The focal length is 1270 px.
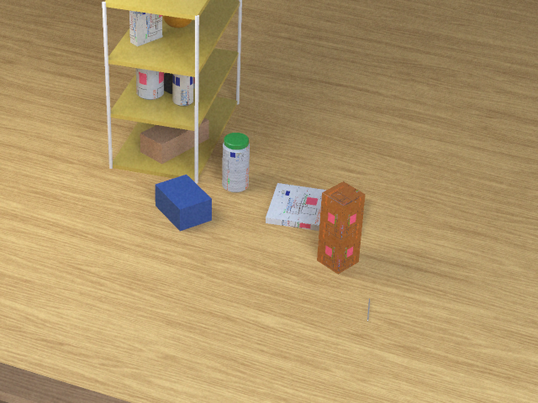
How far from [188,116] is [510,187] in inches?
33.90

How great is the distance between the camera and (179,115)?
324.3 centimetres

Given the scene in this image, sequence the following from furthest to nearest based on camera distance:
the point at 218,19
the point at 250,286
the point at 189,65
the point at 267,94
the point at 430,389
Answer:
the point at 267,94, the point at 218,19, the point at 189,65, the point at 250,286, the point at 430,389

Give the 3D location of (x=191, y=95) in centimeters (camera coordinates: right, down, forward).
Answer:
(-20.0, -27.3, 326.9)

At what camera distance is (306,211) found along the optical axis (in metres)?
3.177

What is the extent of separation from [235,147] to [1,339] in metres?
0.780

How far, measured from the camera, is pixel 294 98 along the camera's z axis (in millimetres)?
3662

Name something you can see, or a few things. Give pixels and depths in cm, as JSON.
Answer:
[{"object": "jar", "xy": [235, 162], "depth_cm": 320.2}]

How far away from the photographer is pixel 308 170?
11.026 feet

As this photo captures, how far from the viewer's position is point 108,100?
126.41 inches

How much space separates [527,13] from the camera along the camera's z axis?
163.92 inches

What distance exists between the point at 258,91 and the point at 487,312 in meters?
1.103

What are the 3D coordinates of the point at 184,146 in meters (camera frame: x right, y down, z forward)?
(-0.225, -0.146, 3.379)

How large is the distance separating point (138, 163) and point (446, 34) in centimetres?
121.7

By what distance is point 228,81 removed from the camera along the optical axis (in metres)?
3.727

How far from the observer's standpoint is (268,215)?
3156 millimetres

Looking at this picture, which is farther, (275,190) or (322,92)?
(322,92)

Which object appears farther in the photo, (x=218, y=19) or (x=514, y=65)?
(x=514, y=65)
